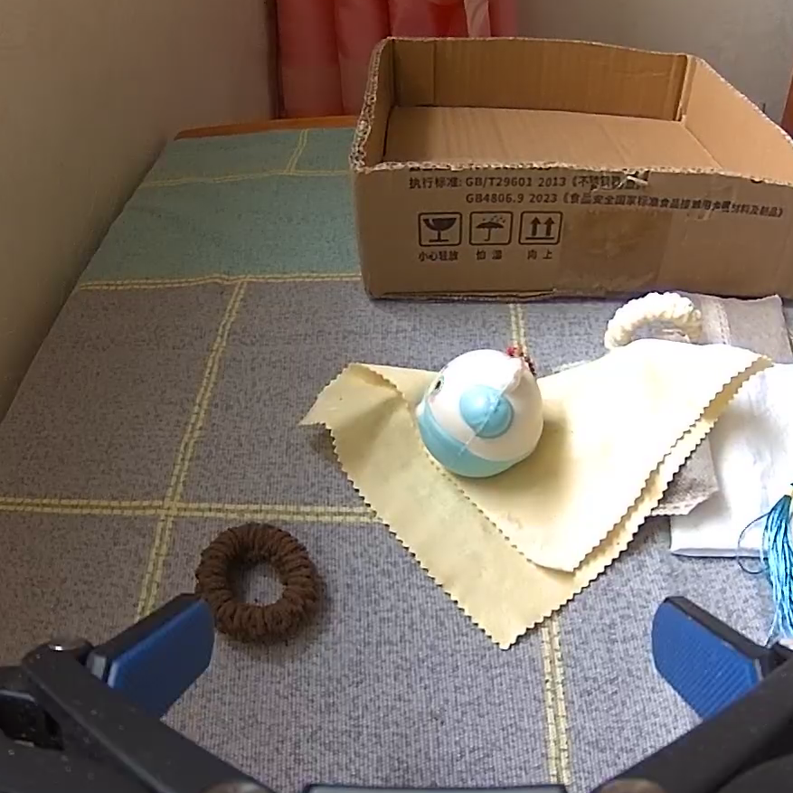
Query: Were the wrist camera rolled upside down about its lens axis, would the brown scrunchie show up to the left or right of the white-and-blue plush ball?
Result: right
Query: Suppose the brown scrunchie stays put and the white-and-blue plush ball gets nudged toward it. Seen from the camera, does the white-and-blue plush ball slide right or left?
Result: left
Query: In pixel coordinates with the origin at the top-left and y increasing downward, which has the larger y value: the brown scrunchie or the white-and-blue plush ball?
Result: the brown scrunchie
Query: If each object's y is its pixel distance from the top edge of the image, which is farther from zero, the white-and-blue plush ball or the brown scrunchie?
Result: the brown scrunchie
